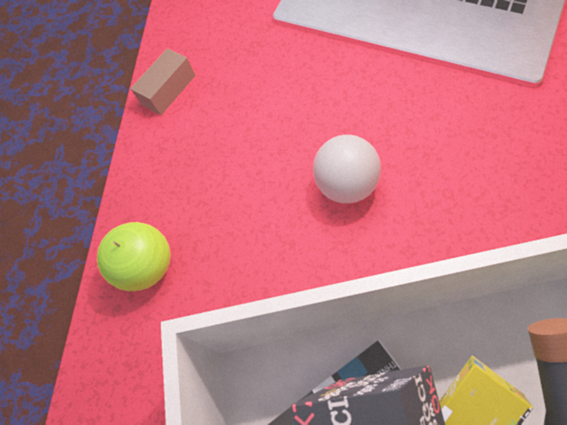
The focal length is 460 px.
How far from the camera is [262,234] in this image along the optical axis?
0.506 metres

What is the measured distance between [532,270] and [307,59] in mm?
376

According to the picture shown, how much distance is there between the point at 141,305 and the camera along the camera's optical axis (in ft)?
1.627

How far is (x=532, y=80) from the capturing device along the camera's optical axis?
0.517 metres

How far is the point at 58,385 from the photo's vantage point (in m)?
0.476

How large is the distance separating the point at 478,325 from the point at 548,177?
0.184m

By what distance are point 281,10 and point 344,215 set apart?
12.17 inches

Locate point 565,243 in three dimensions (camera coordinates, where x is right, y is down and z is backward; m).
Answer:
(0.212, 0.023, -0.331)

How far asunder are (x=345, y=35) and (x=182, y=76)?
21.4 centimetres

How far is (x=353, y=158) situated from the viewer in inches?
17.57

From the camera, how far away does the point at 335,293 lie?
345mm

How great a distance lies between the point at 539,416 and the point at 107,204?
494 mm

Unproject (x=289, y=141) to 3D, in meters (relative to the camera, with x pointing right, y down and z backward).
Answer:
(0.008, -0.085, -0.549)

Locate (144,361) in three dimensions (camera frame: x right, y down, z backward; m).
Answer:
(-0.137, 0.148, -0.471)

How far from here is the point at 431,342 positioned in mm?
428

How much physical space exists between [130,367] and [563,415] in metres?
0.380

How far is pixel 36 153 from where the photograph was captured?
1633 millimetres

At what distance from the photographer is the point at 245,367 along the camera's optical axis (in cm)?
44.9
